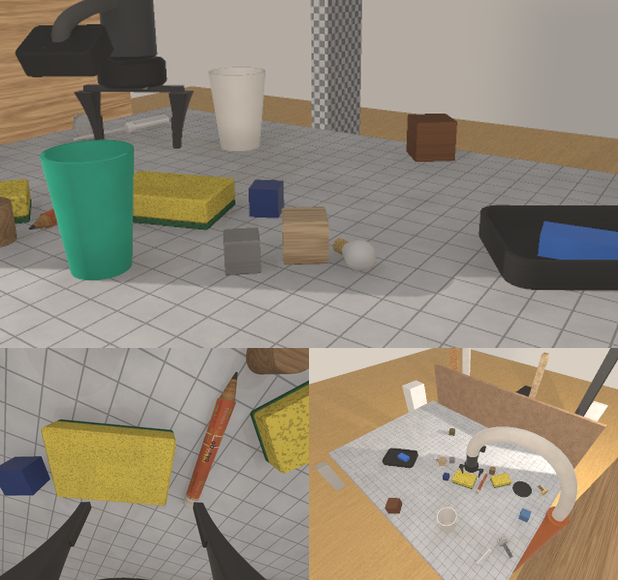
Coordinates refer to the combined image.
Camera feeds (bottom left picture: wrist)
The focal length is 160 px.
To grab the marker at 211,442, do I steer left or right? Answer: right
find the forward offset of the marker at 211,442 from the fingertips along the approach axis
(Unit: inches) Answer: 1.9
